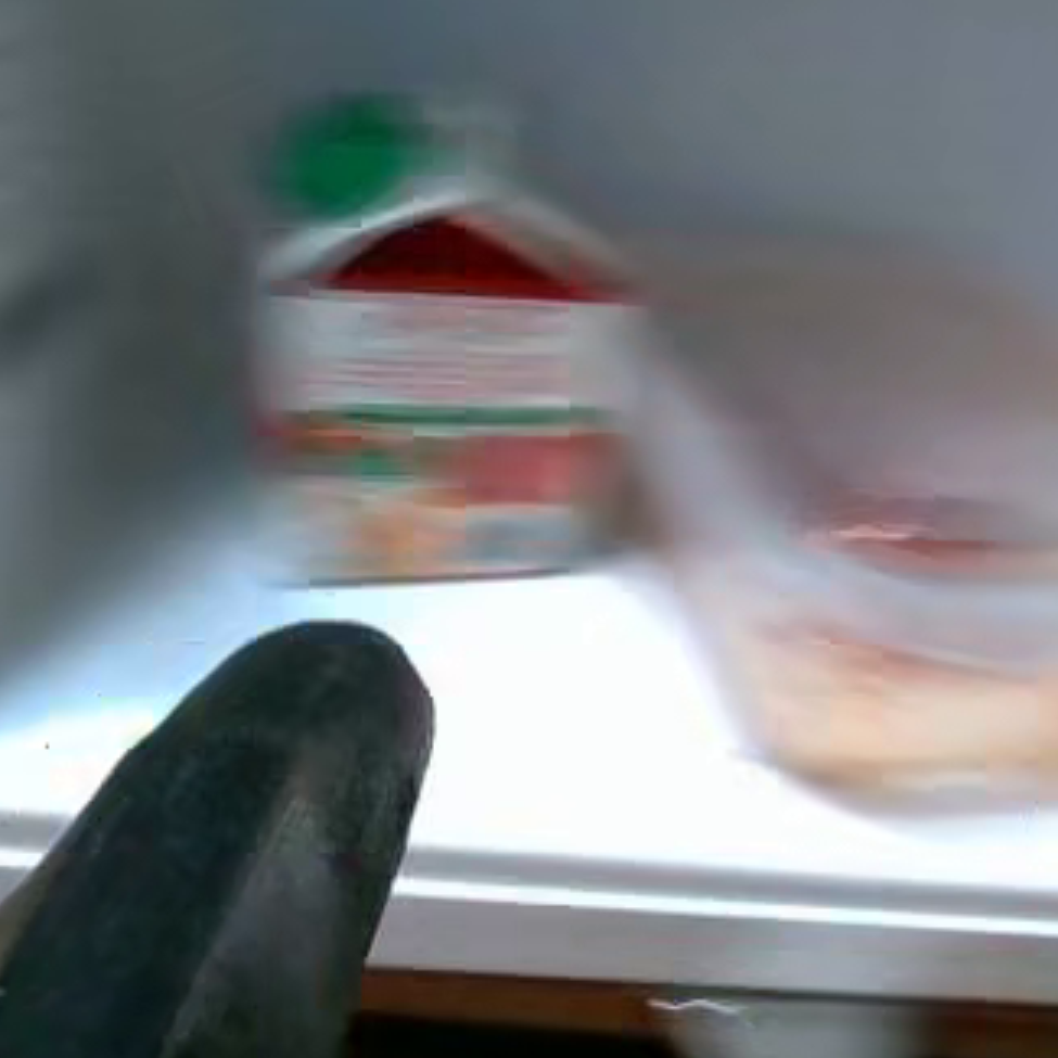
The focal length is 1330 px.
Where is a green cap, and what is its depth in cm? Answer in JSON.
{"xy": [353, 151], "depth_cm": 28.1}
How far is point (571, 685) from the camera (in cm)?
29.0
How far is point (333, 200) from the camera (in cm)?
27.5
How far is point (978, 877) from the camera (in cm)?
26.3
